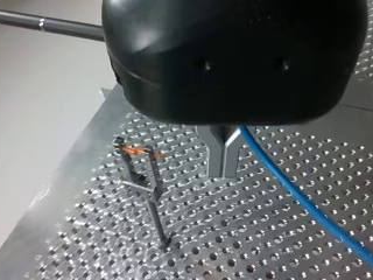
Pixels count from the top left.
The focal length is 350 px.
- Out of the thin clip post located at (146,193) and the spot at pixel (174,176), which is closer in?
- The thin clip post located at (146,193)
- How far is the spot at pixel (59,49) from where the picture was taken (m)?
- 1.81 metres
- Which object has the greater depth, the spot at pixel (126,113) or the spot at pixel (3,89)?
- The spot at pixel (3,89)
- hey which is further back, the spot at pixel (41,37) or the spot at pixel (40,105)
- The spot at pixel (41,37)
- Find the distance between the spot at pixel (54,14) and the camera. Use m.
- 1.99 metres
